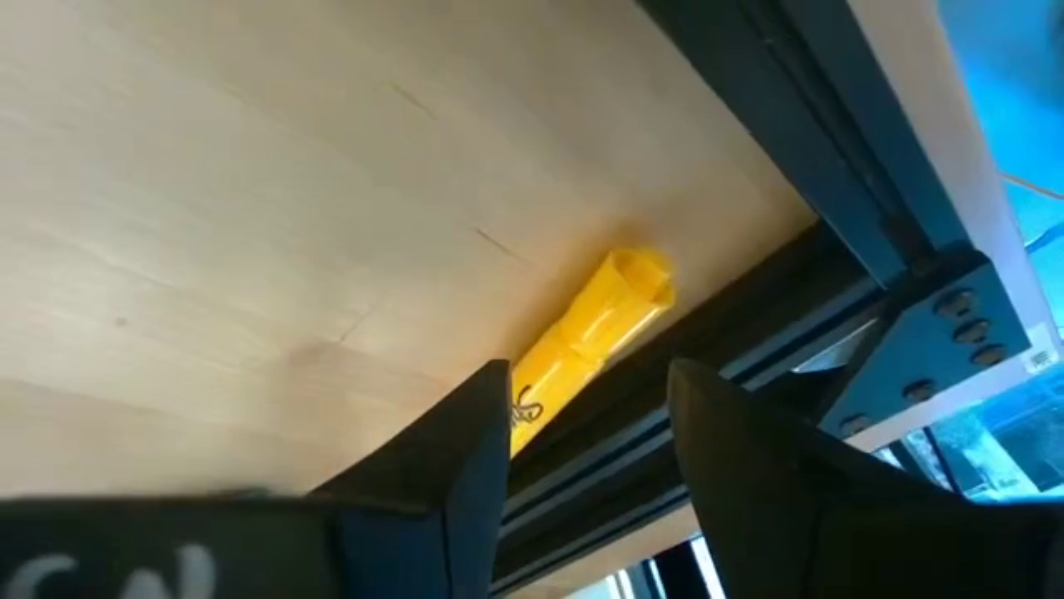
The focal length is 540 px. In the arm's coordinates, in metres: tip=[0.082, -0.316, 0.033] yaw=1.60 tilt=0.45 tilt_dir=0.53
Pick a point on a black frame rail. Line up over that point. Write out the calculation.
Black frame rail: pixel (748, 335)
Spot straight below the gripper: (555, 315)
Gap right in the picture ≈ 0.050 m
Gap up in the picture ≈ -0.011 m
Picture right, in the arm's axes = (cos(yaw), sin(yaw)) = (cos(1.60), sin(1.60)) = (-0.029, 1.000)
Picture up, in the arm's axes = (-sin(yaw), cos(yaw)) = (-1.000, -0.029)
Move = gap right · picture right + gap up · picture up = 0.050 · (-0.029, 1.000) + (-0.011) · (-1.000, -0.029) = (0.010, 0.050) m
Goal = tip + move = (0.082, -0.316) + (0.010, 0.050) = (0.092, -0.266) m
Distance to move = √(0.010² + 0.050²) = 0.051 m
Lined up before the move (within 0.02 m)? 0.051 ≥ 0.02, so no
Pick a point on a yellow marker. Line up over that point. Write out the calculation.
Yellow marker: pixel (529, 400)
Spot straight below the gripper: (555, 315)
Gap right in the picture ≈ -0.007 m
Gap up in the picture ≈ -0.023 m
Picture right, in the arm's axes = (cos(yaw), sin(yaw)) = (cos(1.60), sin(1.60)) = (-0.029, 1.000)
Picture up, in the arm's axes = (-sin(yaw), cos(yaw)) = (-1.000, -0.029)
Move = gap right · picture right + gap up · picture up = -0.007 · (-0.029, 1.000) + (-0.023) · (-1.000, -0.029) = (0.023, -0.006) m
Goal = tip + move = (0.082, -0.316) + (0.023, -0.006) = (0.105, -0.322) m
Distance to move = √(0.023² + (-0.006)²) = 0.024 m
Lined up before the move (within 0.02 m)? 0.024 ≥ 0.02, so no
